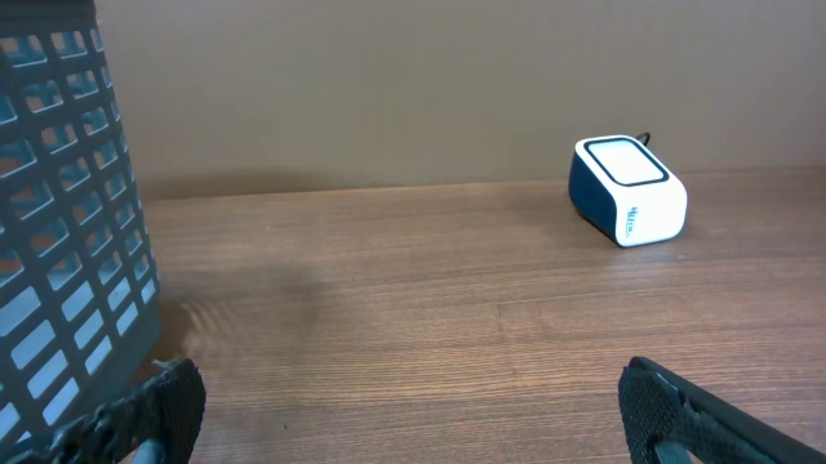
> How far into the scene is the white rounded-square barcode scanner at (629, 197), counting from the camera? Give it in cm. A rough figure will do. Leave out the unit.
44
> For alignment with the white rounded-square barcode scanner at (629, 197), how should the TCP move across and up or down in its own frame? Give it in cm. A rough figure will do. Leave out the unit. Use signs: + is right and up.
(22, -9)
